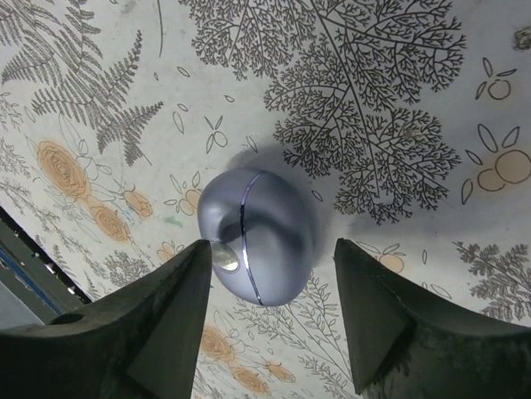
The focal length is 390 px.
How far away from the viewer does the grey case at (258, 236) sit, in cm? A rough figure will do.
15

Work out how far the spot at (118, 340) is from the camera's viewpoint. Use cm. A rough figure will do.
6

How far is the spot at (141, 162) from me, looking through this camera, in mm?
192

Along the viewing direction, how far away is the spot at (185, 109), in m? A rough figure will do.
0.16

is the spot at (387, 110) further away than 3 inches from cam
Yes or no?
yes

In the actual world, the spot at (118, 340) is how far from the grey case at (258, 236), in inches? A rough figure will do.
3

